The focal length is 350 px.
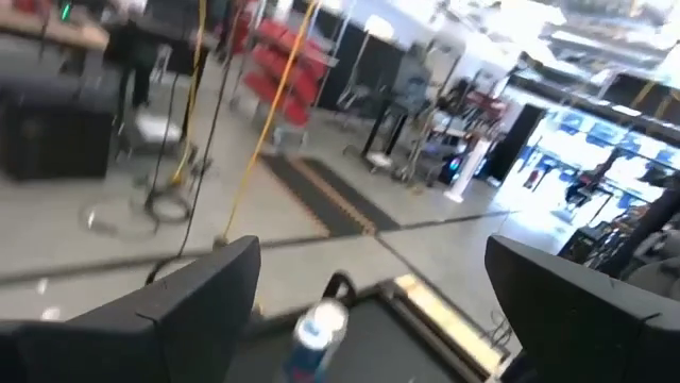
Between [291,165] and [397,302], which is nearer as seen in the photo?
[397,302]

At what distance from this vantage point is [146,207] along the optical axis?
2.078m

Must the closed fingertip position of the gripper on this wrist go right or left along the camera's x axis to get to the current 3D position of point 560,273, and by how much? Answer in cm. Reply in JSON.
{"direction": "right", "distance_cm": 4.0}

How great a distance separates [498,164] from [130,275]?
15.904ft

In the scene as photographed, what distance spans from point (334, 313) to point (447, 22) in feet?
16.689

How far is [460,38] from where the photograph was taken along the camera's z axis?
4760mm

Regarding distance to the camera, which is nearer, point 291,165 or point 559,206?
point 291,165

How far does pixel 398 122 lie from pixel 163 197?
3.197m

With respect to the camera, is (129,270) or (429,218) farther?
(429,218)

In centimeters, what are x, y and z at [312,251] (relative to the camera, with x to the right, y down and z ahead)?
(-21.0, 39.5, 241.7)

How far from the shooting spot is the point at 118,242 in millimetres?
1776

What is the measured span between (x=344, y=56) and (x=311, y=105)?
3.789 ft

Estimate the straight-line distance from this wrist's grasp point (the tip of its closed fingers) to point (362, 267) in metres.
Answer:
2.435

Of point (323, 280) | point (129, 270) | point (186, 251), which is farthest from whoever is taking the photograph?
point (323, 280)

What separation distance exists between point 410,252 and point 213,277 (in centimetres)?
302.0

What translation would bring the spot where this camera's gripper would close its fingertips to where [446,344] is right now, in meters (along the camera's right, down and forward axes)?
(0.222, 0.313, 0.656)

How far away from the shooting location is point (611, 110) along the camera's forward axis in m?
4.377

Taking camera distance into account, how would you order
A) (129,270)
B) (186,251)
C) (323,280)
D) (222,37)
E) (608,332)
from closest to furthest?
(608,332), (129,270), (186,251), (323,280), (222,37)

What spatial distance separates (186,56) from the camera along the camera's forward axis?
2.608 metres

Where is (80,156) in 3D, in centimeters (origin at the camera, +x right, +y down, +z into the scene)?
(-156.1, -22.7, 202.6)

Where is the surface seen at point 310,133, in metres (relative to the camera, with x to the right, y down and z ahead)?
(-0.464, -0.892, 5.000)

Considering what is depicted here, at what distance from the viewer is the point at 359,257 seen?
101.85 inches

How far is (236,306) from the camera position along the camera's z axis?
0.303 ft

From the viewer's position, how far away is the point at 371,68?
15.055 feet

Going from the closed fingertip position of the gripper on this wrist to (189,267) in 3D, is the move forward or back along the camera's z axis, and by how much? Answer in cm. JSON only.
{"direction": "back", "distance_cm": 2.7}

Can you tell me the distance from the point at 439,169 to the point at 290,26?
2.746 metres

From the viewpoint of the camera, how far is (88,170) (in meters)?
2.100
